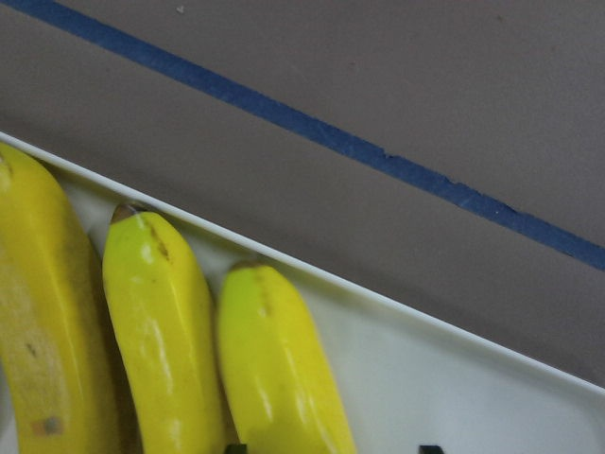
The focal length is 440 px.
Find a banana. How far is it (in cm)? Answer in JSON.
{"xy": [286, 407], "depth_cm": 14.3}
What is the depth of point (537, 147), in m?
0.199
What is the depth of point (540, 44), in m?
0.199
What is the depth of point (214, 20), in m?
0.190
